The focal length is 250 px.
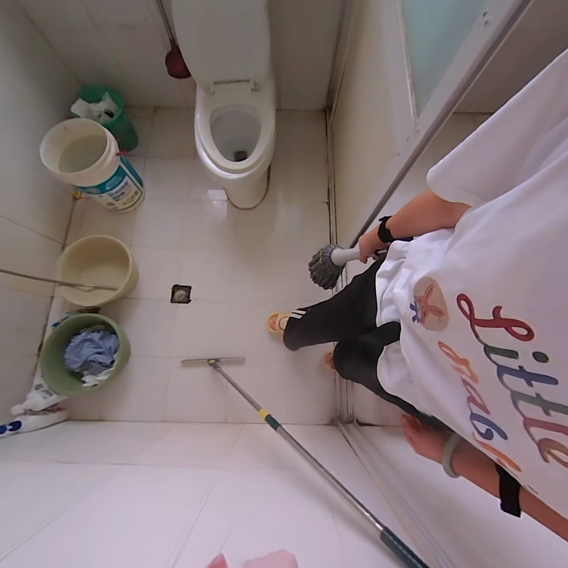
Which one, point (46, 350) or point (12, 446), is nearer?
point (12, 446)

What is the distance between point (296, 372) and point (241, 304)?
46.7 cm

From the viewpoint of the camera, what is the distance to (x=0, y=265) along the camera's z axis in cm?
115.9

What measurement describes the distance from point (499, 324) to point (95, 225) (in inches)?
73.78

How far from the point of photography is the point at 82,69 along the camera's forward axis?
4.602 ft

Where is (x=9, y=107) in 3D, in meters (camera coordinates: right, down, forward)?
(-1.550, -0.993, 1.415)

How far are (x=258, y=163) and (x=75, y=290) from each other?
1106 mm

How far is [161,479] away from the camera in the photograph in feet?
2.41

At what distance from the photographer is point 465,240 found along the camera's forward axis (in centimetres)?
22.4

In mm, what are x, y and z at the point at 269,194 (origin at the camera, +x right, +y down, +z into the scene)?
(-86, -540, 1522)

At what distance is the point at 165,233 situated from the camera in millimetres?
1501

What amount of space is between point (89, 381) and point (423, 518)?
1387mm

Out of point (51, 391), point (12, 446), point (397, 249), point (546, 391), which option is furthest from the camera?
point (51, 391)

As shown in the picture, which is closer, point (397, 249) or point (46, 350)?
point (397, 249)

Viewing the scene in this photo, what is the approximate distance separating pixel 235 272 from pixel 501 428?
1300mm

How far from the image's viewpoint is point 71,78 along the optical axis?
142.2 centimetres

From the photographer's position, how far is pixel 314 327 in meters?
1.05

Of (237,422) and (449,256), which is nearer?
(449,256)

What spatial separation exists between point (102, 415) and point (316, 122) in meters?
1.91

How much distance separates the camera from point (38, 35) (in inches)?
48.38

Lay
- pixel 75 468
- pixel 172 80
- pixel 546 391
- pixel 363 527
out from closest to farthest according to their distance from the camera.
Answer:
pixel 546 391, pixel 363 527, pixel 75 468, pixel 172 80

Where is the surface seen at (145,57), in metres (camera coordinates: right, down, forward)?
(-0.738, -1.213, 1.342)

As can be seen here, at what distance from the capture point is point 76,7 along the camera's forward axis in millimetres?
1142
